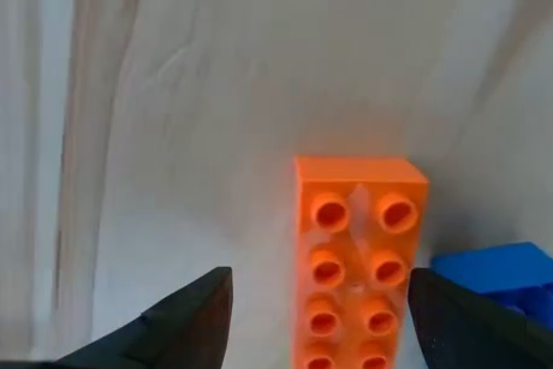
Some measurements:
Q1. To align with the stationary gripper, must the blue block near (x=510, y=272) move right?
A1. nope

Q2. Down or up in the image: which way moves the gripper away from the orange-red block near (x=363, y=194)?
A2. down

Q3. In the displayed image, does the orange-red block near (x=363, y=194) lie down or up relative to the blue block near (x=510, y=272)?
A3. up

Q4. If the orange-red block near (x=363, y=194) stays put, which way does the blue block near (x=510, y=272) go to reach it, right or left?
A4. left

